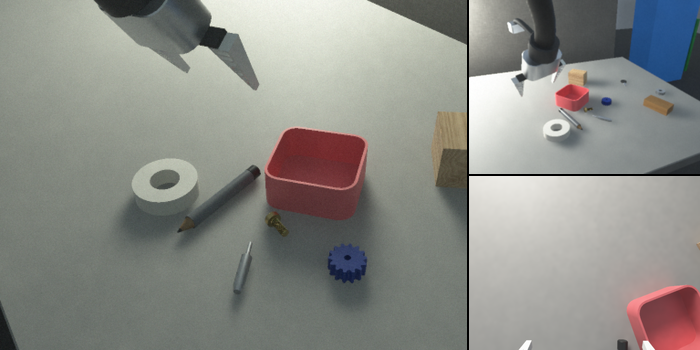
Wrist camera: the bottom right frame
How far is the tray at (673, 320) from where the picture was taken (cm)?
Estimated at 24.2 cm.
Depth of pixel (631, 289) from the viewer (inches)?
Roughly 9.8 in from the viewpoint.
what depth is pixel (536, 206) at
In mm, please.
Maybe 260 mm.
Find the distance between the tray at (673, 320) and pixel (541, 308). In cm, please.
Approximately 19.2 cm.
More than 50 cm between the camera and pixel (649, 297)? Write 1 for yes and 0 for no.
0
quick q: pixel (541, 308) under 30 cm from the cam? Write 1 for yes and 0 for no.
1
